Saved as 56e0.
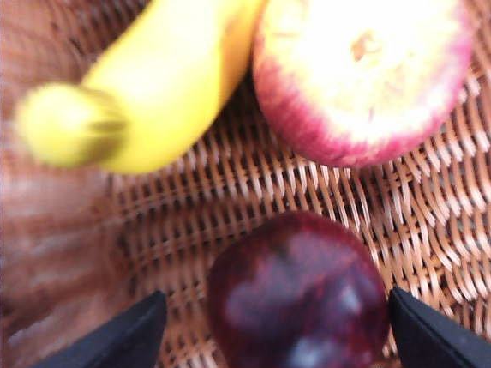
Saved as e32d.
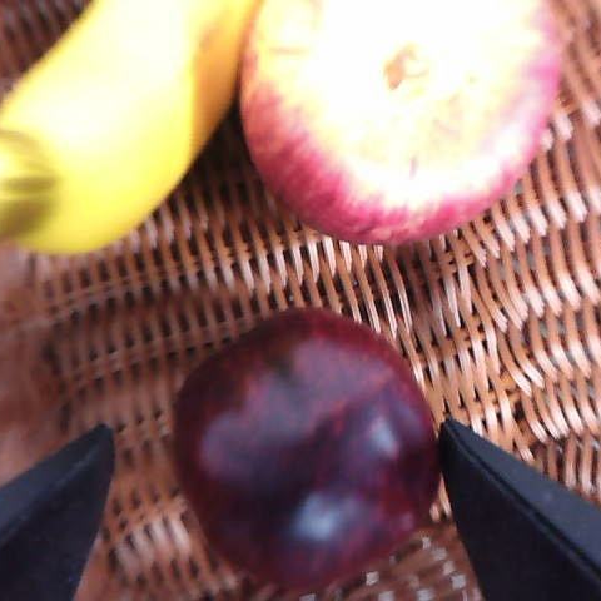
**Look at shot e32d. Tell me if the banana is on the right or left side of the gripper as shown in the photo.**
left

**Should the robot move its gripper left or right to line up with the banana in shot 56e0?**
left

